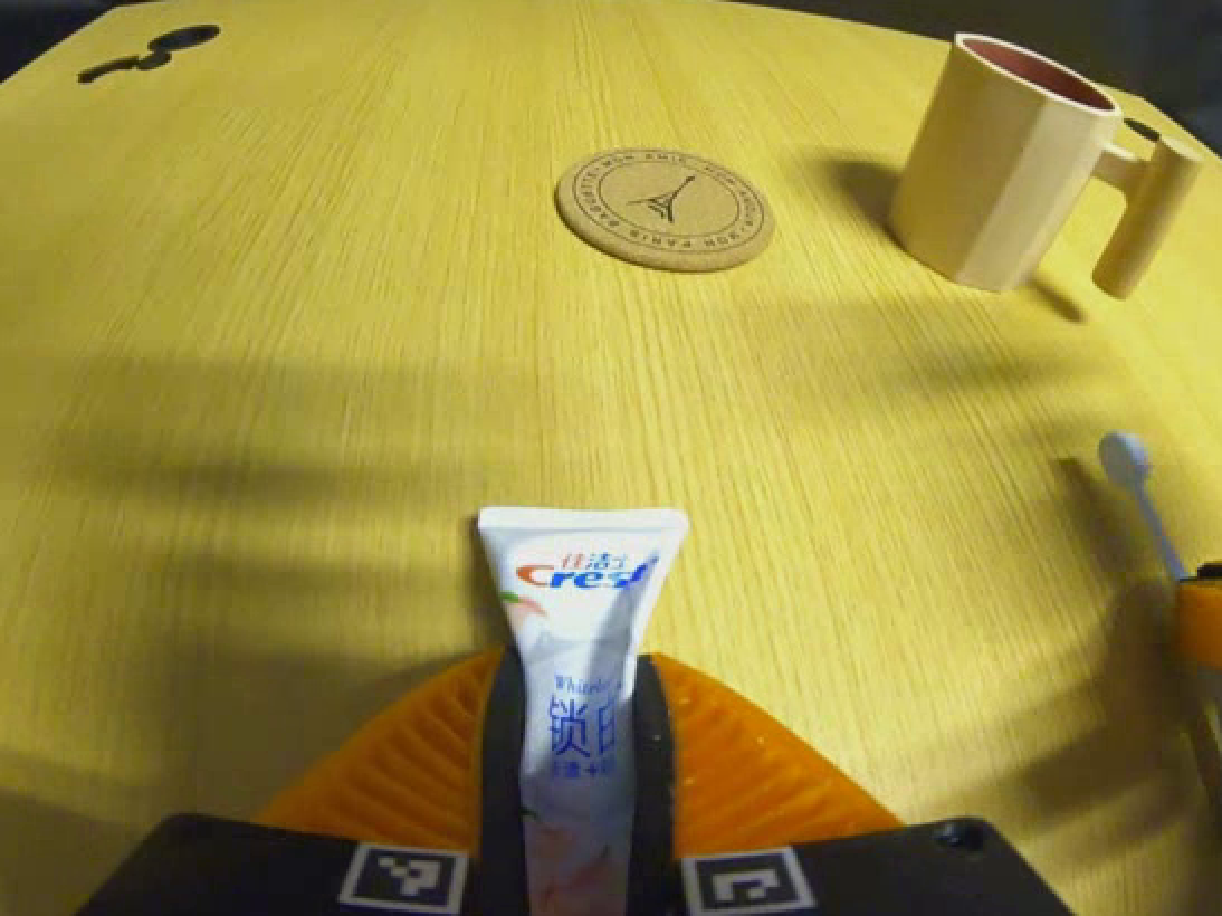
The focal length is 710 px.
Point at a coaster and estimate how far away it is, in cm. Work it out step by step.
Location: (664, 208)
Edges: (560, 188), (770, 230)
Apparent span = √((770 − 560)² + (230 − 188)²) = 214 px
Physical span ≈ 8.9 cm
Distance = focal length × physical span ÷ apparent span = 710 × 8.9 ÷ 214 = 29.5 cm
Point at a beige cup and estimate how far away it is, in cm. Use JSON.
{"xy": [1022, 123], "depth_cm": 22.2}
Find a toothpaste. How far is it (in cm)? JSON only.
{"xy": [575, 559], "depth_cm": 14.9}
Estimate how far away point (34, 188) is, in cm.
25.7
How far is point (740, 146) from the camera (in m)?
0.343
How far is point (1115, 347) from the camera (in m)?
0.268
